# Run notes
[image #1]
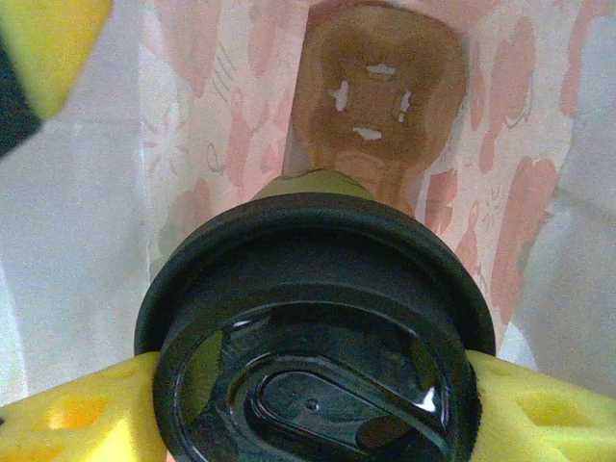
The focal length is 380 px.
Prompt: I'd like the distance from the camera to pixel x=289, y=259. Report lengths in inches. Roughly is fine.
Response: 3 inches

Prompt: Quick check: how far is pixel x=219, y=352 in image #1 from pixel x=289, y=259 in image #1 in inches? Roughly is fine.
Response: 1 inch

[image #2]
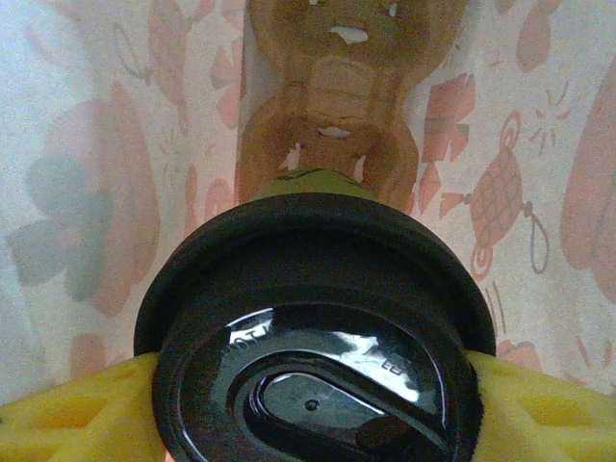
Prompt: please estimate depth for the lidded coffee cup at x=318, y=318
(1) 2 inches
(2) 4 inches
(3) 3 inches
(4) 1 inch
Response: (3) 3 inches

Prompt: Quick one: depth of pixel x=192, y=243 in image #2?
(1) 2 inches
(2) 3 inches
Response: (2) 3 inches

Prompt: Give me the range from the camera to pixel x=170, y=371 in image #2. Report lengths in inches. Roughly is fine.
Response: 3 inches

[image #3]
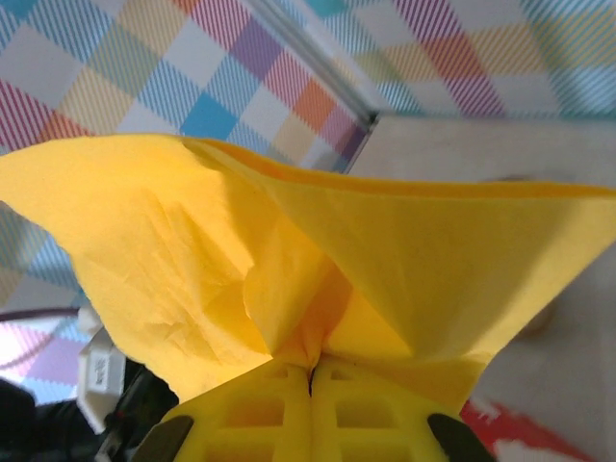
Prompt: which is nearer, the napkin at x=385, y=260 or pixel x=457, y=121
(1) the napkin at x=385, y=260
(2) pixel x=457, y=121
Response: (1) the napkin at x=385, y=260

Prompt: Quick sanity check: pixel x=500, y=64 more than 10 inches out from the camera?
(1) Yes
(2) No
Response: (1) Yes

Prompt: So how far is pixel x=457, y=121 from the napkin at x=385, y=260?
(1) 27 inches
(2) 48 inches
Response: (1) 27 inches

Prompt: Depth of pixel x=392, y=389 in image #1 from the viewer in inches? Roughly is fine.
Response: 3 inches

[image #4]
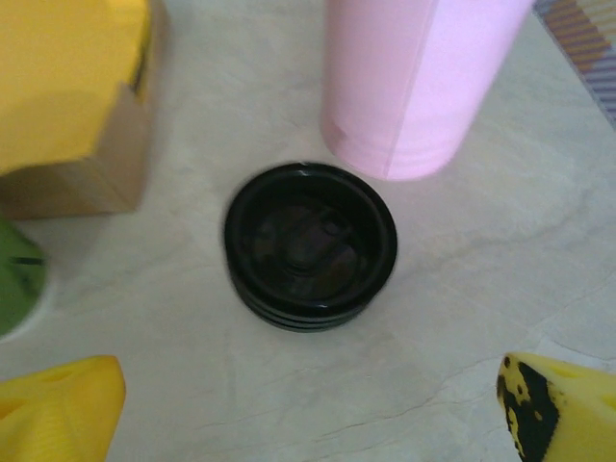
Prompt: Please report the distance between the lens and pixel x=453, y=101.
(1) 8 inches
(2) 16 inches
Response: (1) 8 inches

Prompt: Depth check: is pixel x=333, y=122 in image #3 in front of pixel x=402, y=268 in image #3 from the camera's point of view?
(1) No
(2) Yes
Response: (1) No

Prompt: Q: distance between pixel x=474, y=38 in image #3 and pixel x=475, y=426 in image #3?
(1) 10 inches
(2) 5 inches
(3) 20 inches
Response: (3) 20 inches

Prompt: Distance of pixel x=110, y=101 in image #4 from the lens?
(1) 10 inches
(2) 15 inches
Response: (1) 10 inches

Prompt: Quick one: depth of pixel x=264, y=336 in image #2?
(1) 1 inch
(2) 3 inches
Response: (2) 3 inches

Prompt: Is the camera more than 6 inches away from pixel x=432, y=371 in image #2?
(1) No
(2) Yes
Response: (1) No

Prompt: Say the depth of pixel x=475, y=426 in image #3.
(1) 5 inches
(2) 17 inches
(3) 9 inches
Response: (3) 9 inches

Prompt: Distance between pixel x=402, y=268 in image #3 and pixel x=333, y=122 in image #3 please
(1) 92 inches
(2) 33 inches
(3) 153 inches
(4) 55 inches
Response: (2) 33 inches

